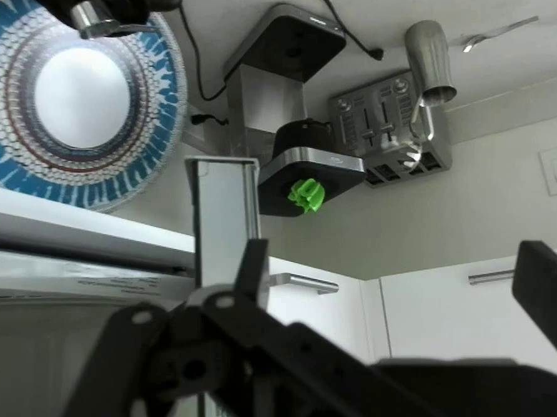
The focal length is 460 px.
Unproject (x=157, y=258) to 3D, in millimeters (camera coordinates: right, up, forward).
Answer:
(-125, -52, 483)

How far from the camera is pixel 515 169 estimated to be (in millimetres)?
1155

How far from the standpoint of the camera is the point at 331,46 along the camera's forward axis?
0.936m

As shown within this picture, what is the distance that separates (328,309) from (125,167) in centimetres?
44.4

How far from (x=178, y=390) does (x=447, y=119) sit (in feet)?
4.235

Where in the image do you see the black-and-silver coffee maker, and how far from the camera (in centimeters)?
(275, 103), 98.1 centimeters

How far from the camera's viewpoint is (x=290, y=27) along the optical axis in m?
0.871

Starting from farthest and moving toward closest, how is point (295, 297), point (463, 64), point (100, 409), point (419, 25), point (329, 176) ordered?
1. point (463, 64)
2. point (419, 25)
3. point (329, 176)
4. point (295, 297)
5. point (100, 409)

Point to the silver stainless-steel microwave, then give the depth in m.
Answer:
(20, 346), 0.346 m

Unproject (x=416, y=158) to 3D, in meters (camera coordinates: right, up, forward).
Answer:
(0.326, 0.120, 1.066)

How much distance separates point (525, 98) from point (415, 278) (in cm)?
63.0

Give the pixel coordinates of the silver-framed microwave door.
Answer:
(223,215)

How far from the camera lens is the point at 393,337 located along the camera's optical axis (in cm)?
90.8

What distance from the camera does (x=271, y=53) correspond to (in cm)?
94.6

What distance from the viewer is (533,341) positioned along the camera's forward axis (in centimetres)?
78.6

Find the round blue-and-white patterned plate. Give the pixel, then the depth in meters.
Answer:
[83,97], 0.785 meters

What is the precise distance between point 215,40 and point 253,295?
877mm

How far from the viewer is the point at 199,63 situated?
3.211ft

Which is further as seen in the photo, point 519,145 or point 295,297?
point 519,145

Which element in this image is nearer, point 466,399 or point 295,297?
point 466,399

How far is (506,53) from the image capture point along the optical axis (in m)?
1.035
